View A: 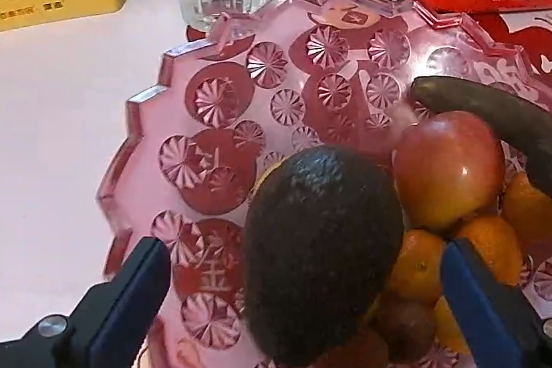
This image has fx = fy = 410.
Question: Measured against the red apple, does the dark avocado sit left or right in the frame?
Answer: left

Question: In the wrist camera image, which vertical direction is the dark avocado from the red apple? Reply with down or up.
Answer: down

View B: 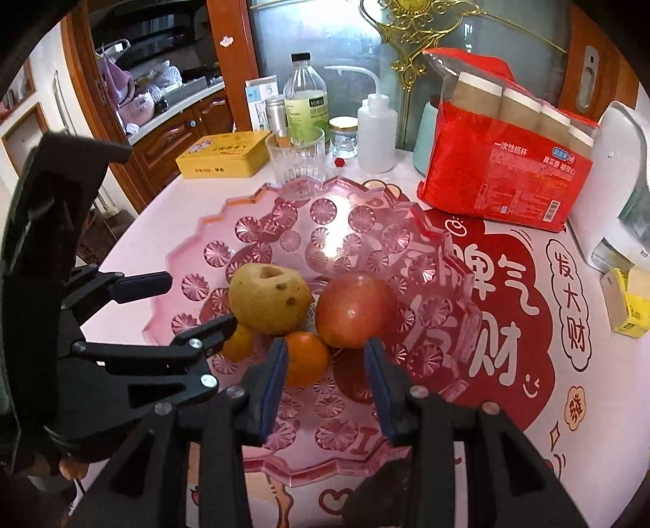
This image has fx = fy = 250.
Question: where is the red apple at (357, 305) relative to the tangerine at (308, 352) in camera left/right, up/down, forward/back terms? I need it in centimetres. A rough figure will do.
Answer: right: 4, then up: 4, then back: 0

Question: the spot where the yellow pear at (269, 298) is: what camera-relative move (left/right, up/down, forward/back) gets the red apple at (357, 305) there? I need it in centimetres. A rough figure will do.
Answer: left: 7, then up: 0, then forward: 1

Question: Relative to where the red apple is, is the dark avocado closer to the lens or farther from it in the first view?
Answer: closer

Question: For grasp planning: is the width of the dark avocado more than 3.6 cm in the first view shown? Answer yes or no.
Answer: Yes.

